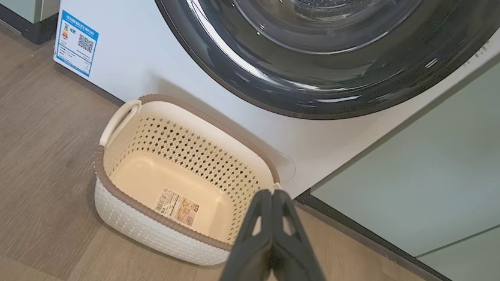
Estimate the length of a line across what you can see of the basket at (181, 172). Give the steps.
Actual size ≈ 23.4 cm
Edges: (140, 242), (211, 121)
Apparent size = √((211 − 140)² + (242 − 121)²) = 140 px
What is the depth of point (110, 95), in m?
0.60
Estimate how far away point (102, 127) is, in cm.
55.8
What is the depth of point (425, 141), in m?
0.55
